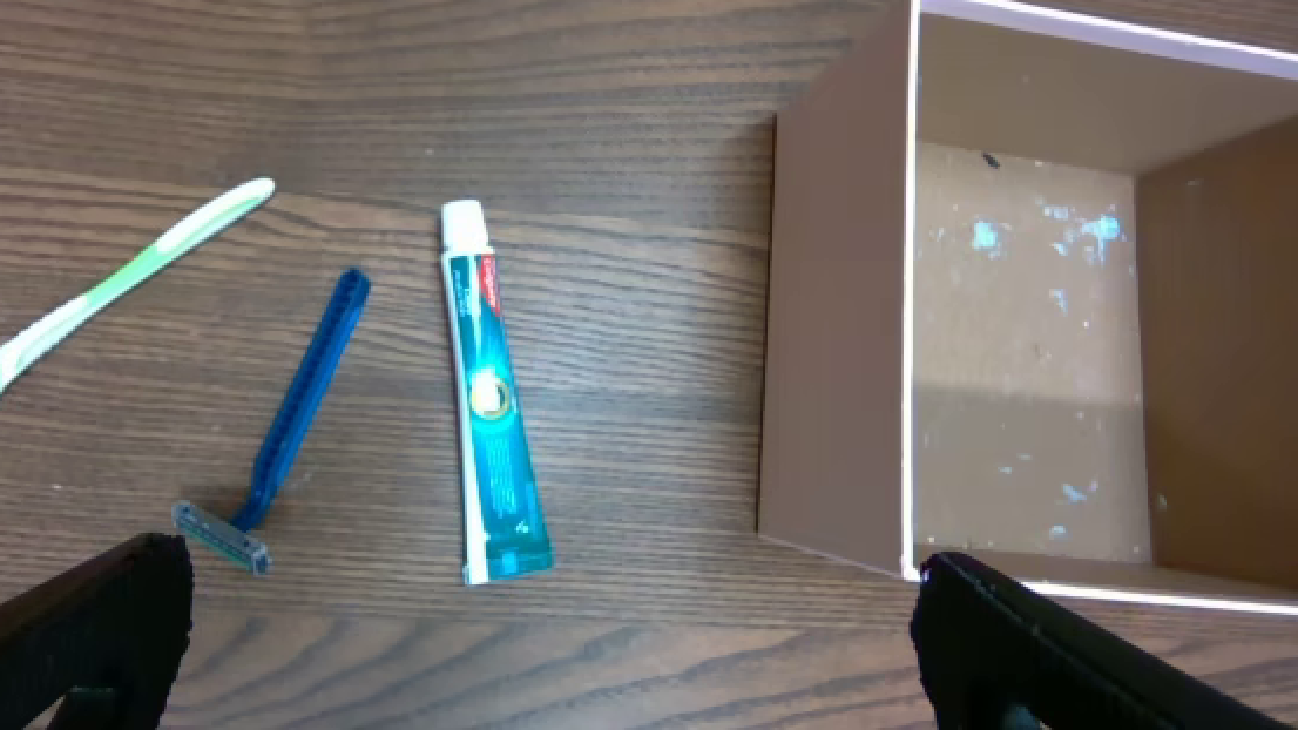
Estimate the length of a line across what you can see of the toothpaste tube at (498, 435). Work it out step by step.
True span ≈ 13.7 cm
Endpoints: (482, 213), (509, 575)
Apparent span = √((509 - 482)² + (575 - 213)²) = 363 px
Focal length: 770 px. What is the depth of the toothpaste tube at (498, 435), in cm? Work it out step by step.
Depth = focal length × true span / apparent span = 770 × 13.7 / 363 = 29.1 cm
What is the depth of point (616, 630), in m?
0.293
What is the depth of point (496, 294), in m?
0.308
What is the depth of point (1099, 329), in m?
0.346
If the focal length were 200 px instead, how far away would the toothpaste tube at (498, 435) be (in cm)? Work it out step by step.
Depth = focal length × true span / apparent span = 200 × 13.7 / 363 = 7.5 cm
